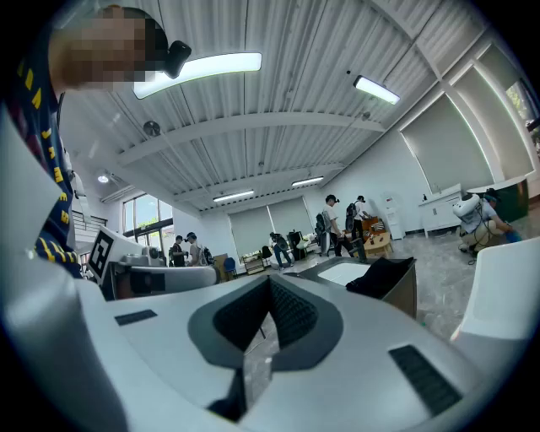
What's the distance from my viewpoint to the point at 274,224?
Answer:
5.25 m
Distance of the point at 321,182 from the lens?
Answer:
5.25 m
What depth does the camera see the point at 229,154 at?
Answer:
2.38 m
